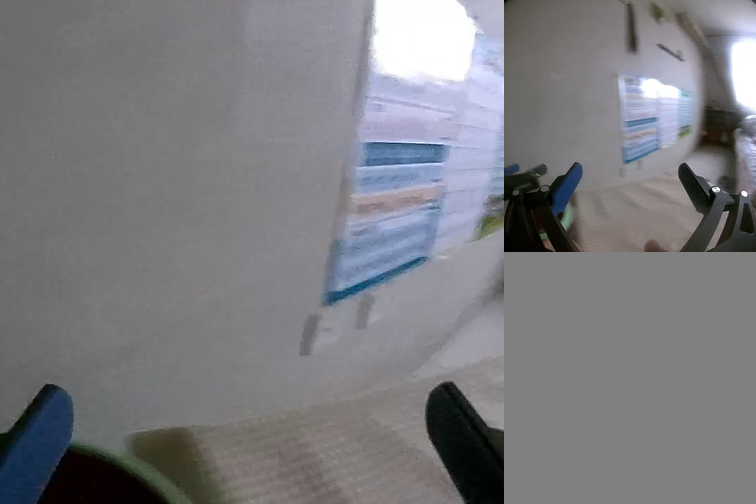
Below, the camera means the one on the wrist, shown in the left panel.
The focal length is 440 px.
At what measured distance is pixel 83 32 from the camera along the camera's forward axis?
1.030 ft

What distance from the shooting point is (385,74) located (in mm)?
612

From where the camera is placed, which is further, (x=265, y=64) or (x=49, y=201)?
(x=265, y=64)

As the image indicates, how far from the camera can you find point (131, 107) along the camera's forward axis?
37.4 cm

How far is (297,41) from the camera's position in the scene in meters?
0.48

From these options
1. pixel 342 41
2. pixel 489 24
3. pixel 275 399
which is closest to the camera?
pixel 342 41

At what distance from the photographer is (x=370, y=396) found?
1.470 ft

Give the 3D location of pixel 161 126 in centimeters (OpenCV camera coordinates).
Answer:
(-8.8, -12.3, 40.4)

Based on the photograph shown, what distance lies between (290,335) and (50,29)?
55.7 cm

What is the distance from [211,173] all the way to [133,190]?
0.10 m

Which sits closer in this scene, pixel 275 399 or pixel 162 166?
pixel 162 166

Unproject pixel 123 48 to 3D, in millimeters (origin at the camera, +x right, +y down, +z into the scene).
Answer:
(-113, -181, 345)

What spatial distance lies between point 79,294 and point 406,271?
2.396 ft

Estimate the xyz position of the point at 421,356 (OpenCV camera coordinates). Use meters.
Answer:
(0.523, 0.320, 1.251)

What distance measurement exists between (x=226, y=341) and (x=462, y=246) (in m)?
0.87

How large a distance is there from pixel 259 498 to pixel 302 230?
0.39 m

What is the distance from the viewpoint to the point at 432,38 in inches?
26.50

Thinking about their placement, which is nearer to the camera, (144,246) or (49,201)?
(49,201)

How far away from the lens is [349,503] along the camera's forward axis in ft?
1.04

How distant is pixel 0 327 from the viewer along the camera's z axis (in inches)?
14.16

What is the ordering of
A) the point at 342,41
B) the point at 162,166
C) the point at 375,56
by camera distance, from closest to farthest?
the point at 162,166
the point at 342,41
the point at 375,56

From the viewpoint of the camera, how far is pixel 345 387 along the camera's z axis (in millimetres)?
935

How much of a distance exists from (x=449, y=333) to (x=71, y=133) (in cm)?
139.5
